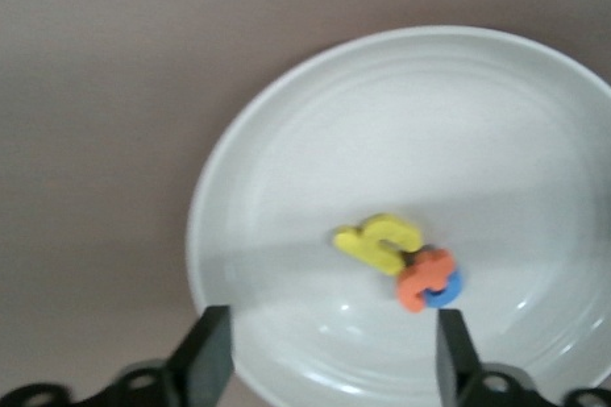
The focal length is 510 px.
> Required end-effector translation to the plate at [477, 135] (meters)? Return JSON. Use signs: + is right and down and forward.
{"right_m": 0.055, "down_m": -0.059, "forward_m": 0.053}
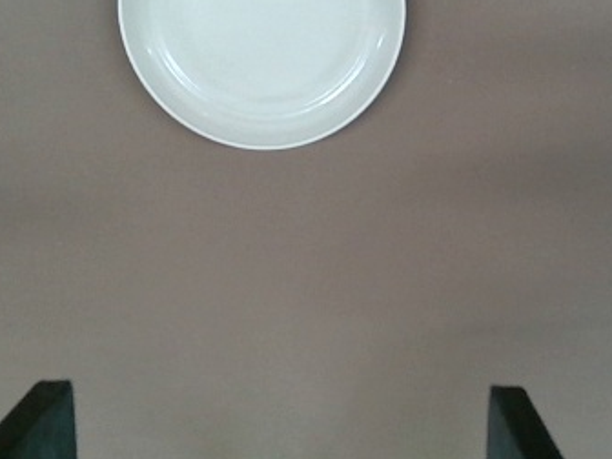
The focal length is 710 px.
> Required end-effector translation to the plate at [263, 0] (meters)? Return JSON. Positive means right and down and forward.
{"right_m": -0.037, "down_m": -0.122, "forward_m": 0.357}
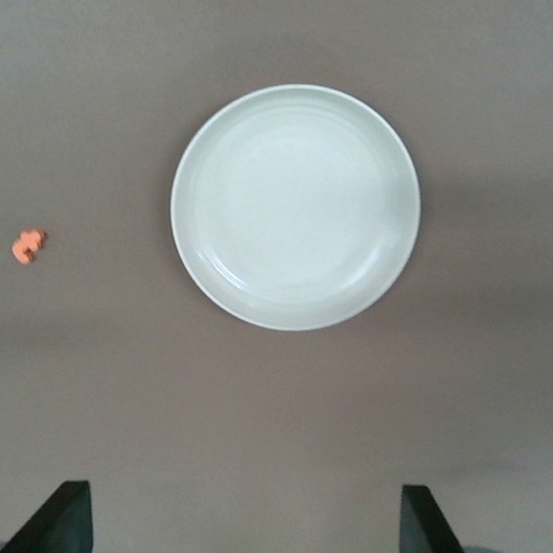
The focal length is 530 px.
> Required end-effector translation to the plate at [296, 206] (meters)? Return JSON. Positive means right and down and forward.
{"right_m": 0.022, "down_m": -0.108, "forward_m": 0.288}
